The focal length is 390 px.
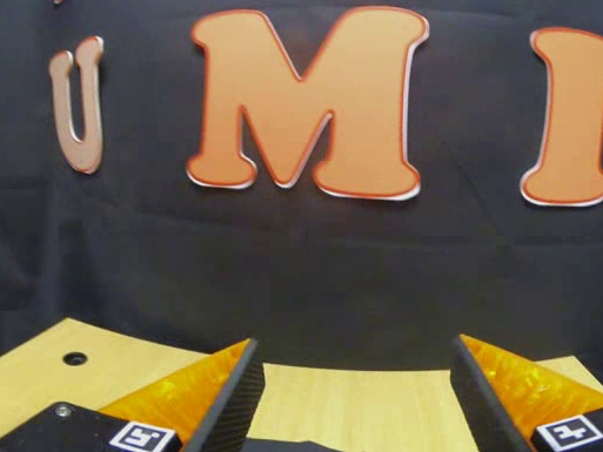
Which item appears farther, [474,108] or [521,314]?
[521,314]

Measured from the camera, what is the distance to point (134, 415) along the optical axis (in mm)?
91

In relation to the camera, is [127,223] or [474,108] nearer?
[474,108]

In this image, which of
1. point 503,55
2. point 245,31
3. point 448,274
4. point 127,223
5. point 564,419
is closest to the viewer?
point 564,419

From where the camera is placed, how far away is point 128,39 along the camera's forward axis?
0.545 m

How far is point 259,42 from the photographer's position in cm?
49.0

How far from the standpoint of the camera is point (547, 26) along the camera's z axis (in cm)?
38.3

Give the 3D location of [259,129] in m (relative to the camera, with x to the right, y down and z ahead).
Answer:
(-0.064, -0.157, 0.531)

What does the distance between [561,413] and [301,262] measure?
0.526 m

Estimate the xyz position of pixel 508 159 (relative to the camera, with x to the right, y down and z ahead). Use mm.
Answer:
(290, -102, 464)

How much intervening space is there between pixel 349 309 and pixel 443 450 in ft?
1.006

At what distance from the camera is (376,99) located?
0.478 metres

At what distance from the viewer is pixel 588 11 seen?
353 mm

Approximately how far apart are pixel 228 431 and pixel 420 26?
538mm

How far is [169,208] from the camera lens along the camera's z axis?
2.035 ft

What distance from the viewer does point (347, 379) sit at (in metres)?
0.638

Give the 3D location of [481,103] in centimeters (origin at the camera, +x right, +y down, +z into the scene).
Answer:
(24.6, -18.7, 44.9)

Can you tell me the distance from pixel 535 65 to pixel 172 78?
56.3 cm

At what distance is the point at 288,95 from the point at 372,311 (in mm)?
407

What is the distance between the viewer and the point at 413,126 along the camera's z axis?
480mm

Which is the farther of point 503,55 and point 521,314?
point 521,314

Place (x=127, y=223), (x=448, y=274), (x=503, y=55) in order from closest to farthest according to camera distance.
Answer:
(x=503, y=55) → (x=448, y=274) → (x=127, y=223)

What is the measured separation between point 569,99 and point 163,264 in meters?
0.745
